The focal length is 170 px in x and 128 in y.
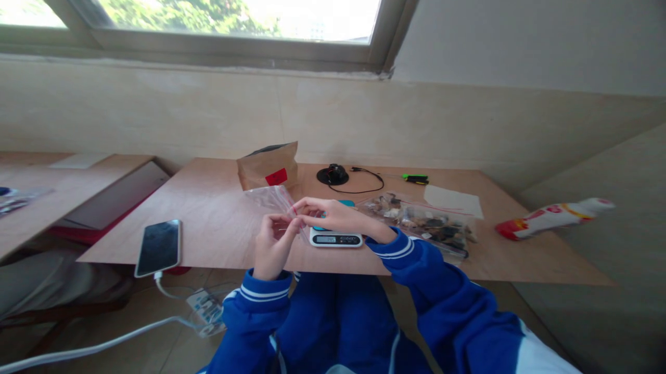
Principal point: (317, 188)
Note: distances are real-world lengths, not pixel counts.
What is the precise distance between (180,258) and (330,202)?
399mm

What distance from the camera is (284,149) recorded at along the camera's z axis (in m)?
0.417

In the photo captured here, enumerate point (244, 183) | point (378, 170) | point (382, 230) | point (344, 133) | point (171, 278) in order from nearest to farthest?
point (382, 230), point (244, 183), point (344, 133), point (378, 170), point (171, 278)

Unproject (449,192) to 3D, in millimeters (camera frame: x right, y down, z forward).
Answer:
(471, 21, 595)

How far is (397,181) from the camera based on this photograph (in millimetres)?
631

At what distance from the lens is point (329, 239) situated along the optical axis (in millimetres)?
426

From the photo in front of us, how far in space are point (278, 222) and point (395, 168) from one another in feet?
1.958

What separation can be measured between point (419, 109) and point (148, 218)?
0.900 m

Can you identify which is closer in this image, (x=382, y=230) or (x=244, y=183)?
(x=382, y=230)

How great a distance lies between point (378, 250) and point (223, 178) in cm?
60.5

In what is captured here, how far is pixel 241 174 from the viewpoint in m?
0.415

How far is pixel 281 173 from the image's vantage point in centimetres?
47.3

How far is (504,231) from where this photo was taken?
1.488ft

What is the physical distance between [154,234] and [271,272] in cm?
39.2

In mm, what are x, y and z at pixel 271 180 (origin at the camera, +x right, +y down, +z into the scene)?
(-131, -27, 463)

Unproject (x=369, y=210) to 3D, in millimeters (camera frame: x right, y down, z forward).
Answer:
(158, 92, 515)

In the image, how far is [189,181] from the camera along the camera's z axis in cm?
60.0

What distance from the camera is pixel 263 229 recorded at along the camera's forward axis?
0.847ft

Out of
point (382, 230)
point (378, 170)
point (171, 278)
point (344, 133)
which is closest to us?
point (382, 230)

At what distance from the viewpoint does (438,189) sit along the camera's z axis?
0.606 meters

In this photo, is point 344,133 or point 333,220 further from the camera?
point 344,133

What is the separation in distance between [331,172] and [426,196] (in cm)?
35.0

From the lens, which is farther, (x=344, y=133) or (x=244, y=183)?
(x=344, y=133)
